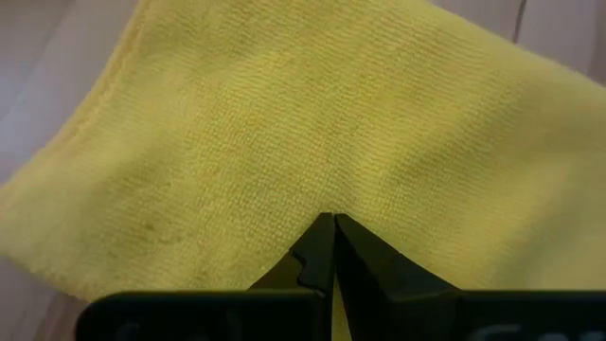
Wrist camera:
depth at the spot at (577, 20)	12.8 cm
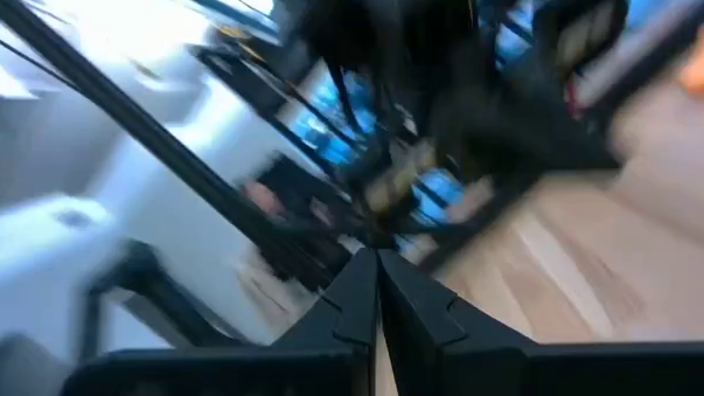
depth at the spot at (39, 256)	326.6 cm
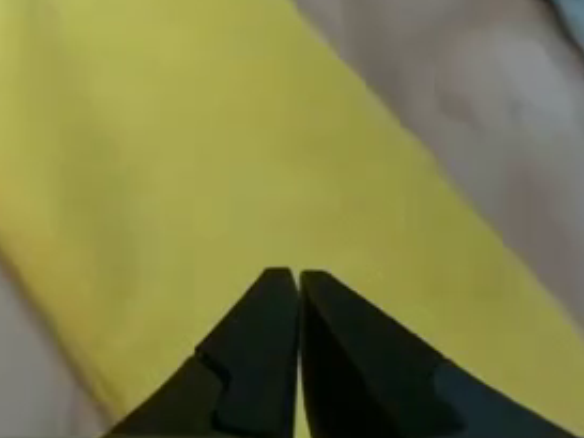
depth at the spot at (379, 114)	26.4 cm
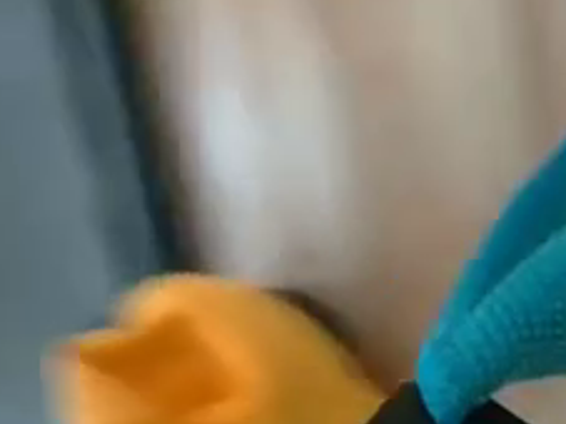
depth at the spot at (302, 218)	43.9 cm
